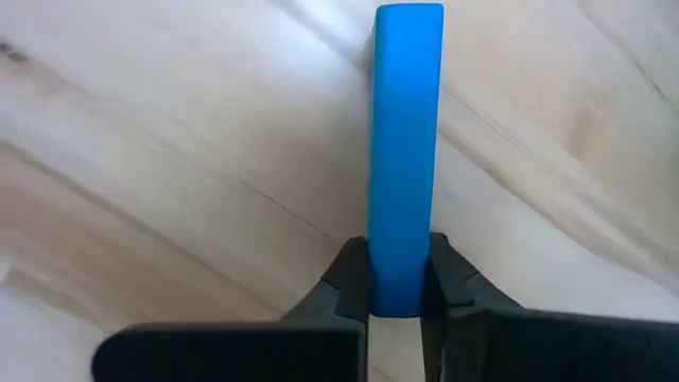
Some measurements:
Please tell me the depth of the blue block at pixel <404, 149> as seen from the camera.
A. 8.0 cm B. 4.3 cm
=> A. 8.0 cm
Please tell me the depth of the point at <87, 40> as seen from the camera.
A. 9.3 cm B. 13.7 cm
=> A. 9.3 cm
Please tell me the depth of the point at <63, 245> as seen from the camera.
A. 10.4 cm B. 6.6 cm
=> A. 10.4 cm
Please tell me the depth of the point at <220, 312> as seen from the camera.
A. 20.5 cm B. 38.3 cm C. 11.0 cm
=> C. 11.0 cm
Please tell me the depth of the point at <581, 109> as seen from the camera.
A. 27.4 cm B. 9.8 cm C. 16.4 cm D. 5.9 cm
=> B. 9.8 cm
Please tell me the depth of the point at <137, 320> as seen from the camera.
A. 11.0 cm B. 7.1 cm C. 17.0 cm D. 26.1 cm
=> A. 11.0 cm
